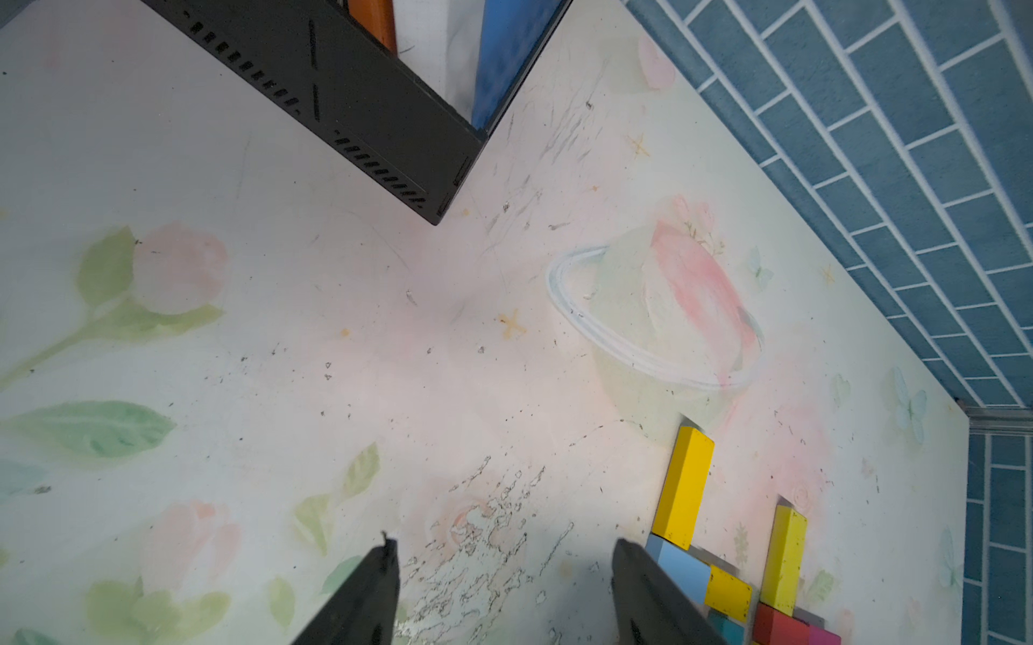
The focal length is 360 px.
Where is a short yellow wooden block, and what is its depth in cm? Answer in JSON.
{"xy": [694, 446], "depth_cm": 31.2}
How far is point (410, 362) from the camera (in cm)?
23.4
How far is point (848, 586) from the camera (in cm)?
41.2
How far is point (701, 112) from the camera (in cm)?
39.4
